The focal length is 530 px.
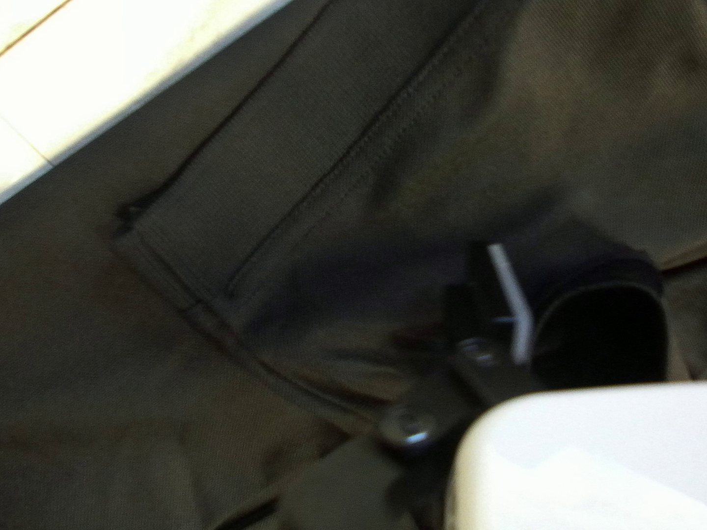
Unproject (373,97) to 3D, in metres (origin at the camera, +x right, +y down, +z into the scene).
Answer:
(0.006, -0.046, 0.146)

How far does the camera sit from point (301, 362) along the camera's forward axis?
15.5cm

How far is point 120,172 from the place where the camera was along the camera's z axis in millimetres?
146

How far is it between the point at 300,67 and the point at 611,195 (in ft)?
0.336

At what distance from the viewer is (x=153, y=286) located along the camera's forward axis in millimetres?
155

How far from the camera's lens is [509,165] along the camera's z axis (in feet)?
0.509

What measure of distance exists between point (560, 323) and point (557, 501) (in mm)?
115

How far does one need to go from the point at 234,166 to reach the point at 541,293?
0.330 feet

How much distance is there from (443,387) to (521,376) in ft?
0.050

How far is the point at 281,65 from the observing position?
144mm

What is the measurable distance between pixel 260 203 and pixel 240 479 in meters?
0.100

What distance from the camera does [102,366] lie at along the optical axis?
0.527ft

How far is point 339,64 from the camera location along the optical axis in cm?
14.3

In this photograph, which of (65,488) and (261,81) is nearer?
(261,81)

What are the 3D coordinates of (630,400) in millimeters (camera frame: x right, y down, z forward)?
(39, 19, 73)

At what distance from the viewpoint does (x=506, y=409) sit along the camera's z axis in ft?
0.247

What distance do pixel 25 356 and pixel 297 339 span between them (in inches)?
3.01

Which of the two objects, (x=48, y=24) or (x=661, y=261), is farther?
(x=661, y=261)

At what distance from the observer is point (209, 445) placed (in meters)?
0.179

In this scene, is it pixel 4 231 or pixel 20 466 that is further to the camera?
pixel 20 466

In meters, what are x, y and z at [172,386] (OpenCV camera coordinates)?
(-0.056, 0.038, 0.168)
